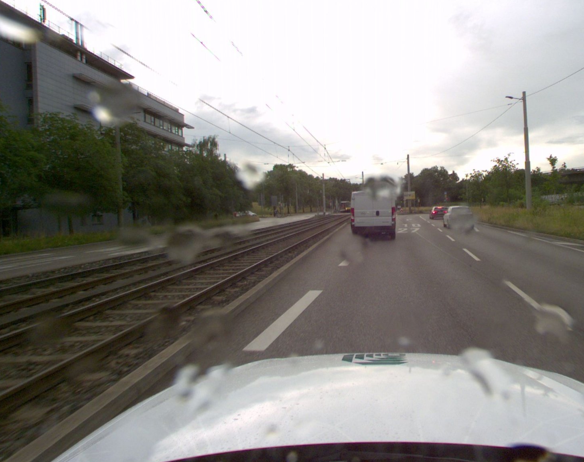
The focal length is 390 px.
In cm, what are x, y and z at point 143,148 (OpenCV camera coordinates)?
(-1433, -829, 4248)

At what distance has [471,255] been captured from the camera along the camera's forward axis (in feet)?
33.1

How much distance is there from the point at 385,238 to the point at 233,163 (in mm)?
54729

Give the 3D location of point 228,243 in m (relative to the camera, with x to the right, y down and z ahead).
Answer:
(-2.60, 0.49, 18.05)

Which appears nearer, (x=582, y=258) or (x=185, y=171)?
(x=582, y=258)

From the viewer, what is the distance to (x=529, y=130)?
1205 inches

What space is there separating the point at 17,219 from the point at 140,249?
34.4 meters

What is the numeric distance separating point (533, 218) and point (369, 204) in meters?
10.1

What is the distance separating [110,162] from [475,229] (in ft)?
94.8

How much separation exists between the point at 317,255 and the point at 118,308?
5.75 meters

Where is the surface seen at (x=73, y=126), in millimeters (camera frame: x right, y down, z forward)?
(-16571, -8222, 34096)

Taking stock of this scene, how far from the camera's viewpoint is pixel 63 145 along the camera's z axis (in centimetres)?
3015

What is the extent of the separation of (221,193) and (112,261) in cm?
3917

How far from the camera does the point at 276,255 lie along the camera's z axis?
12574 mm

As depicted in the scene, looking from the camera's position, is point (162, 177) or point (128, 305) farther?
point (162, 177)

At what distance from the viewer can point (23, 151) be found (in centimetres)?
2730

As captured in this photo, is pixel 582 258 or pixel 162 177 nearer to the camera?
pixel 582 258

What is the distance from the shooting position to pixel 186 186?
4848 centimetres

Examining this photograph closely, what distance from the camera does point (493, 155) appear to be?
36624 millimetres

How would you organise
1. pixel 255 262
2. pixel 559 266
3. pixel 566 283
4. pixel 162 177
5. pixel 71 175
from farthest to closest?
pixel 162 177, pixel 71 175, pixel 255 262, pixel 559 266, pixel 566 283

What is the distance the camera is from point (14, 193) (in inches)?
1238

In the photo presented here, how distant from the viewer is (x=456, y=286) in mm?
6460

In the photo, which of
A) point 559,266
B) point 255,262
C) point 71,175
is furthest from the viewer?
point 71,175
